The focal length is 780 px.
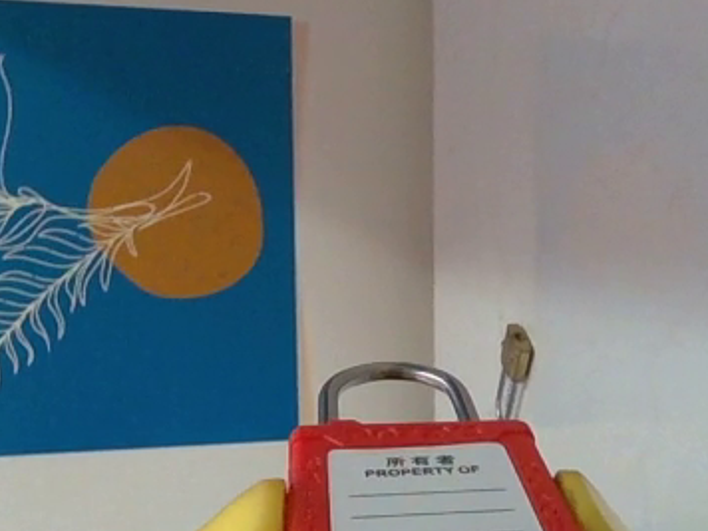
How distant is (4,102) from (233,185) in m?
0.21

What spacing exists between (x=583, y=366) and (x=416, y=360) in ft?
1.27

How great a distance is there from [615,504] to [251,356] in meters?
0.46

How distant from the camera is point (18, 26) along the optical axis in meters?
0.74

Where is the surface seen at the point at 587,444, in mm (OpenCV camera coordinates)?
(125, 96, 402)

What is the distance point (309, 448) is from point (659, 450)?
0.27 metres

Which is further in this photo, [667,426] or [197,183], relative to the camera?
[197,183]

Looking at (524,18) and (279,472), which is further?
(279,472)

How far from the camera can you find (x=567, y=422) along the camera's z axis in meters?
0.43

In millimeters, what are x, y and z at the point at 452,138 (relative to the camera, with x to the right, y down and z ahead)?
(86, -109, 682)

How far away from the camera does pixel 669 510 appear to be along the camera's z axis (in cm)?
32.0

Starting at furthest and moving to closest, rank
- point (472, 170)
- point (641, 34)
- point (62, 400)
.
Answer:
point (62, 400)
point (472, 170)
point (641, 34)

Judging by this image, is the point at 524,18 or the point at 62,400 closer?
the point at 524,18

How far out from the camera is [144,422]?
754mm

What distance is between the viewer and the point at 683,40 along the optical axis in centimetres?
31.6

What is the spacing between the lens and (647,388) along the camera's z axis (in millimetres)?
340

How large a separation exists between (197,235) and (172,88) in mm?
137

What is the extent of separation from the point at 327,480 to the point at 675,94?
278mm

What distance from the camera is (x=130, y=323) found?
753 mm

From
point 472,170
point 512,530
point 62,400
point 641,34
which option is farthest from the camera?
point 62,400

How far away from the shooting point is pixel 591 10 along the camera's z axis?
40.3 centimetres

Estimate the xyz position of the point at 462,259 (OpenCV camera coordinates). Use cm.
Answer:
(9.2, -0.5, 65.2)

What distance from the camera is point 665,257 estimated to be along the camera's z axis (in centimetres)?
32.8
